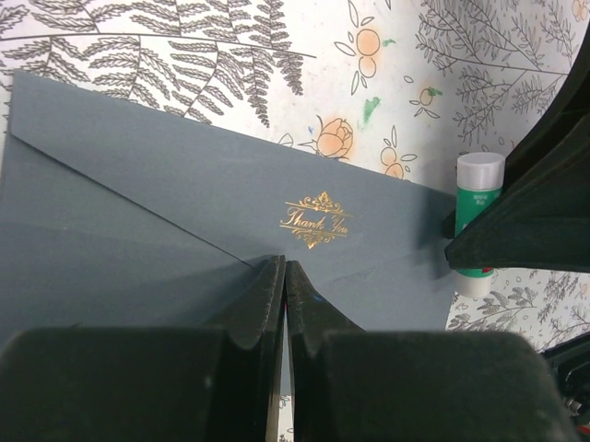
Q1. Which is farther from the spot the photo was taken from, the surface at (560, 61) or the surface at (291, 418)?
A1. the surface at (560, 61)

Q2. How far does the camera sit from the surface at (249, 142) (inches)? Round it.
A2. approx. 5 in

Q3. What's the camera's distance to the surface at (586, 324) (inches)? Round it.
A3. approx. 13 in

Q4. quick q: the surface at (554, 304) under 4.9 in from the cam? True or false?
A4. false

Q5. Which of the surface at (534, 151) and the surface at (70, 87) is at the front, depth-wise?
A5. the surface at (70, 87)

Q6. need distance the surface at (586, 324) to the surface at (249, 142)
Report lengths in inches. Round it.
A6. approx. 14 in

Q7. Estimate the true distance between the surface at (554, 304) and the surface at (560, 61). Report lengths in inches. Round it.
A7. approx. 7 in

